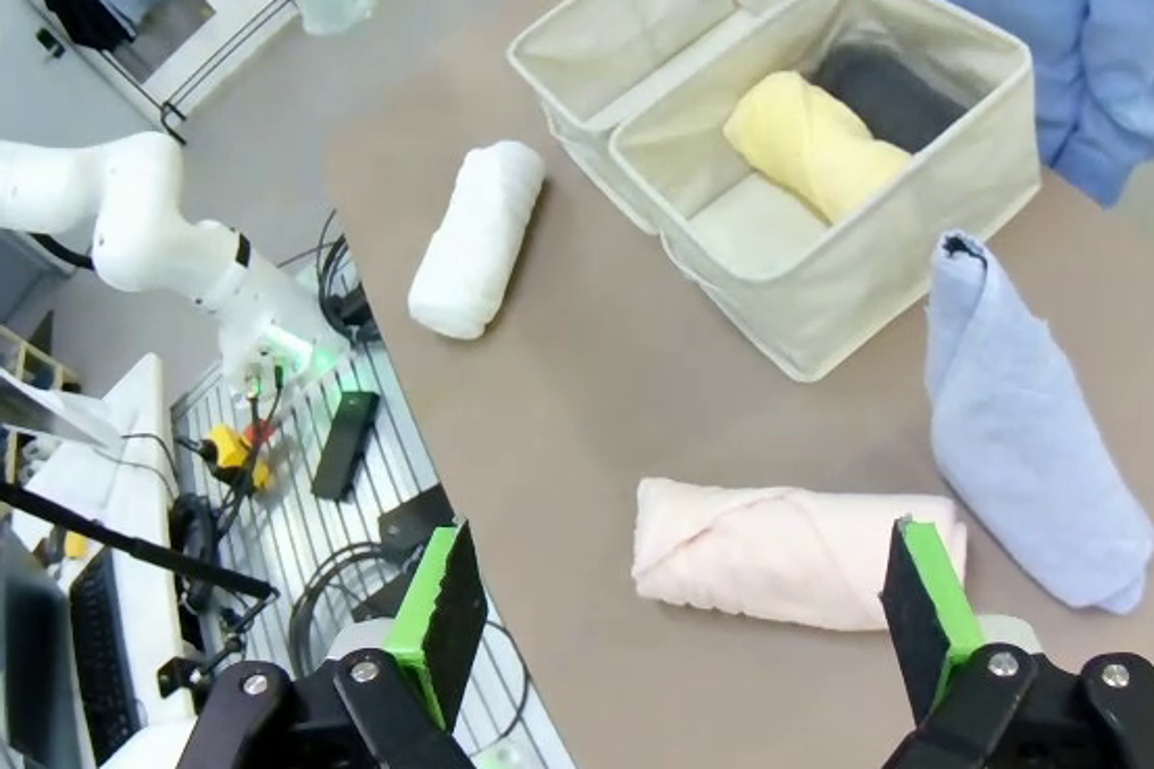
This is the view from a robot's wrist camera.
The blue towel @ x=1015, y=438 is fixed in place; which horizontal direction should the pink terry roll @ x=798, y=557 be shifted to reach it? Answer: Right
Hey, the place where the white roll @ x=461, y=282 is: how would the pink terry roll @ x=798, y=557 have to move to get there, in the camera's left/right, up/down and forward/back? Answer: Left by 27.1 centimeters; up by 18.3 centimeters; forward by 23.8 centimeters
Okay, so there's the white roll @ x=461, y=282. Is the blue towel @ x=1015, y=438 closer to the camera than that, or farther? Answer: Closer
Does the white roll @ x=461, y=282 span more than 10 centimeters in width? (Y/N) Answer: N
If the robot picked up the white roll @ x=461, y=282 and carried it over to the blue towel @ x=1015, y=438, would it move up or down in the image? Answer: Down
